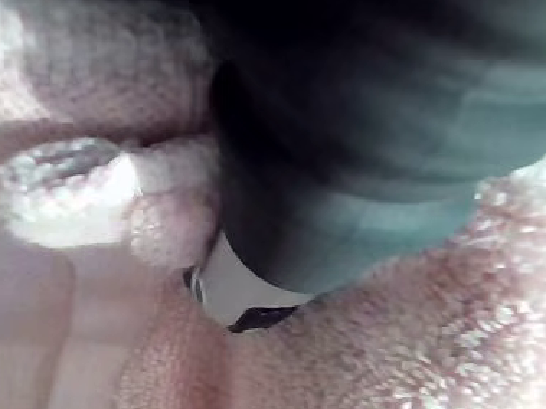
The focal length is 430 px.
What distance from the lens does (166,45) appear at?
0.281 ft

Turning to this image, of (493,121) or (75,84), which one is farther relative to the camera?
(75,84)

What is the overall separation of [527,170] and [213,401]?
100 millimetres

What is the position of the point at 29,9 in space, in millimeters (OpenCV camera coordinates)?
(-46, -36, 81)

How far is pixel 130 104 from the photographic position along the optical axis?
88 mm

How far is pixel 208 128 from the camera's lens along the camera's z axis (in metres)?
0.09

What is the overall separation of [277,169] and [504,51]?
0.105ft

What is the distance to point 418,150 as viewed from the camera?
0.06m

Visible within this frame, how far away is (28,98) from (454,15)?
0.254ft

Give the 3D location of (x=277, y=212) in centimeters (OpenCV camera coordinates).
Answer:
(0.1, 0.1, 7.0)

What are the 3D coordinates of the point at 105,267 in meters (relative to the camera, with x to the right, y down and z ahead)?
(-0.059, 0.022, 0.147)

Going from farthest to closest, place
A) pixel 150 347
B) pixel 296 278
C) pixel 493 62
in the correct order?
1. pixel 150 347
2. pixel 296 278
3. pixel 493 62

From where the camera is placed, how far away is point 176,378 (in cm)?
13.2

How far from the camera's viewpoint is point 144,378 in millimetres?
137

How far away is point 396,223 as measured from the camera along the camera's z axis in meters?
0.07

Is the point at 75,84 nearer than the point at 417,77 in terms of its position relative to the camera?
No

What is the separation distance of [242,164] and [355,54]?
0.03 meters

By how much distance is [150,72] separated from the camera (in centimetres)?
8.7

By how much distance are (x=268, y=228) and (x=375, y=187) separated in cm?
1.8

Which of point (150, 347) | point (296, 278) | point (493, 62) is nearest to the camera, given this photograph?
point (493, 62)

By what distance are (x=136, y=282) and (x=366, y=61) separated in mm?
117

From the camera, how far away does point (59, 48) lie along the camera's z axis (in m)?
0.08

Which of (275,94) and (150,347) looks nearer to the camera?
(275,94)
